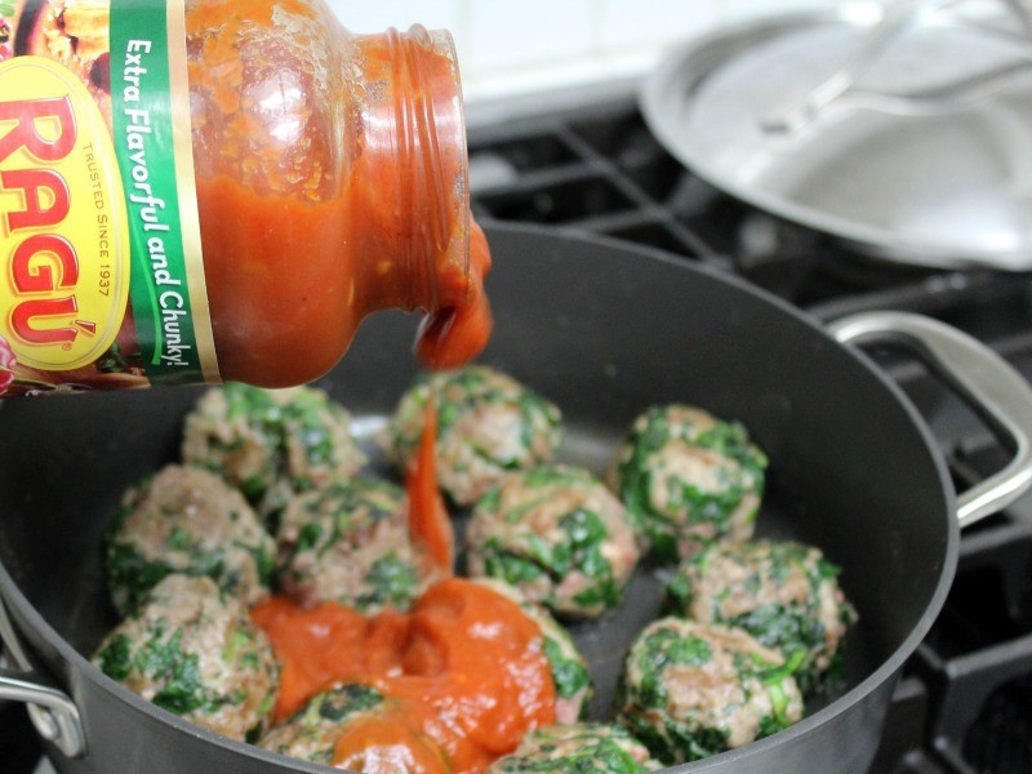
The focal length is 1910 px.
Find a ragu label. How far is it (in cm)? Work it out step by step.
Pixel: (45, 214)
Endpoints: (17, 57), (71, 369)
Apparent span = √((71 - 17)² + (369 - 57)²) = 317 px
Physical span ≈ 6.7 cm
Depth = focal length · physical span / apparent span = 1910 · 6.7 / 317 = 40.4 cm
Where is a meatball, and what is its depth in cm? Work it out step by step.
Pixel: (359, 735)
Endpoints: (266, 733), (444, 754)
Apparent span = √((444 - 266)² + (754 - 733)²) = 179 px
Physical span ≈ 4.5 cm
Depth = focal length · physical span / apparent span = 1910 · 4.5 / 179 = 48.0 cm
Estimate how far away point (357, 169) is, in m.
0.429
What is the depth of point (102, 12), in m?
0.412
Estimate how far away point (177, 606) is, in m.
0.510
